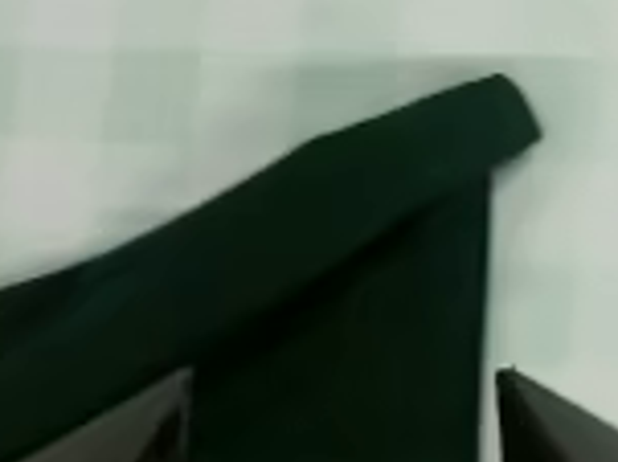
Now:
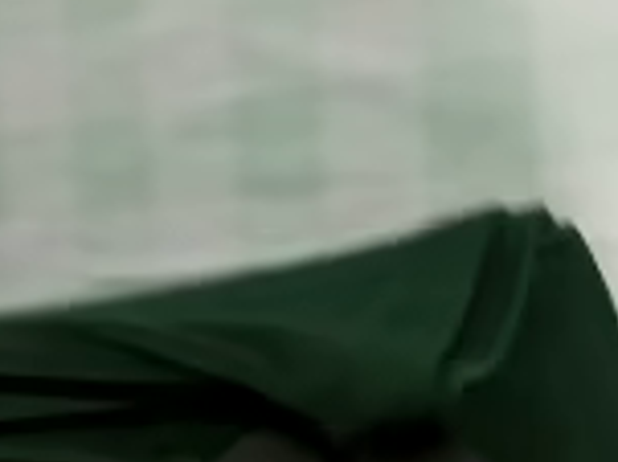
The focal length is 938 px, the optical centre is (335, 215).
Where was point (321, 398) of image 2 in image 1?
on the gripper
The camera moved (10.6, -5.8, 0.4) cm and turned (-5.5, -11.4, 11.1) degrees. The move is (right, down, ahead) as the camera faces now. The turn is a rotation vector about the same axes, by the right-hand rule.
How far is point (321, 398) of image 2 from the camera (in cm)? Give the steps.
In image 1: it moves with the camera, so can't triangulate
Estimated depth ≈ 17.7 cm
